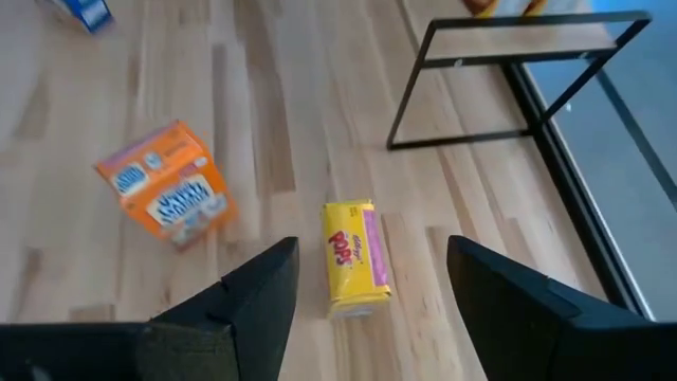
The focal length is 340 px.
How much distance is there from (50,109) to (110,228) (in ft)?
0.575

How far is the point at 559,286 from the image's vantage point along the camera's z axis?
2.78 inches

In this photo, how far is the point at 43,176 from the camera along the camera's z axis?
0.363m

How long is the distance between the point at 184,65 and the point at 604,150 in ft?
5.949

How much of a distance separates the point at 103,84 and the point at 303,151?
262mm

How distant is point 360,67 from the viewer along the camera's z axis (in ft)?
1.564

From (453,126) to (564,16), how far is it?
0.172 meters

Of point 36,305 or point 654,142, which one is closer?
point 36,305

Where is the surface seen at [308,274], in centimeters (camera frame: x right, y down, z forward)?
(-3.8, 8.5, 35.2)

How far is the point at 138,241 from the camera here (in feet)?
1.137

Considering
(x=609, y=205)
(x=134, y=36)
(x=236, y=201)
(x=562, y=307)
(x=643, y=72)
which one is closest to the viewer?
(x=562, y=307)

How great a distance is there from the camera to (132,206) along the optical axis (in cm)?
24.8

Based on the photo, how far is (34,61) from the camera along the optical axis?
1.380 ft

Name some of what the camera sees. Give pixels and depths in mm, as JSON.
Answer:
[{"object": "yellow box", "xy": [354, 259], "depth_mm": 234}]

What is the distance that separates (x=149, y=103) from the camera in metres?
0.415

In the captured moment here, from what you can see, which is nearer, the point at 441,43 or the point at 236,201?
the point at 441,43

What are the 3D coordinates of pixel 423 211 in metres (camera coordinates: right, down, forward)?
(0.090, 0.023, 0.396)

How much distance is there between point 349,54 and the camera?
0.484 metres
